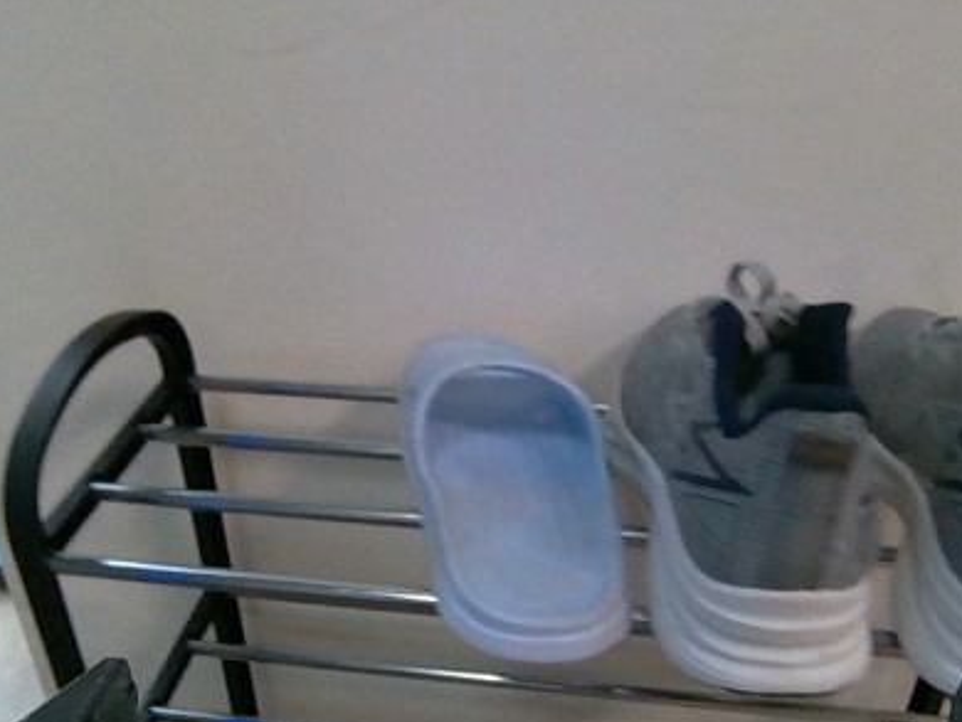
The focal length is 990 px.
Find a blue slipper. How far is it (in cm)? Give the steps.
Pixel: (519, 501)
Opposite edges: (423, 517), (610, 480)
Span in the image = √((610 - 423)² + (517 - 480)²) = 191 px
Physical span ≈ 8.6 cm
Distance = focal length × physical span / span in the image = 990 × 8.6 / 191 = 44.6 cm
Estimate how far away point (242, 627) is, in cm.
70.4
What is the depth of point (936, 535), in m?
0.358
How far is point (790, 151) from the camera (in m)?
0.507
